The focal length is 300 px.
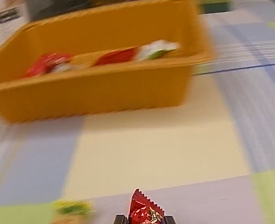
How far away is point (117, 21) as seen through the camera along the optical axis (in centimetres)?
42.6

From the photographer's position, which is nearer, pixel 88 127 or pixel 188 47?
pixel 88 127

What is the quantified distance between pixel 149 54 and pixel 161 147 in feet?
0.450

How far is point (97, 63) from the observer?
0.354 metres

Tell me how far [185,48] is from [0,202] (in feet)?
0.927

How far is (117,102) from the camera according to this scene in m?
0.298

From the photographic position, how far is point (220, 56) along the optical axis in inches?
15.29

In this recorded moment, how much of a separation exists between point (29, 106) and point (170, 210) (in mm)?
193

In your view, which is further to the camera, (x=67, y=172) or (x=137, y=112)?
(x=137, y=112)

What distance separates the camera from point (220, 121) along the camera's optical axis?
269 millimetres

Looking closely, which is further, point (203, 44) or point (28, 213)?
point (203, 44)

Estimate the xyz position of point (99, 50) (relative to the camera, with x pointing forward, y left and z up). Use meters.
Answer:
(0.448, 0.058, 0.095)

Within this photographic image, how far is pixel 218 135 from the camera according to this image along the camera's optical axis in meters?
0.253

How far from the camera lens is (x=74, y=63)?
43.4 cm

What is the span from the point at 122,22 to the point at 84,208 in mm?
303

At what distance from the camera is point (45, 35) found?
0.444 meters

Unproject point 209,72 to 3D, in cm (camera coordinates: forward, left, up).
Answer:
(35.4, -8.7, 5.0)

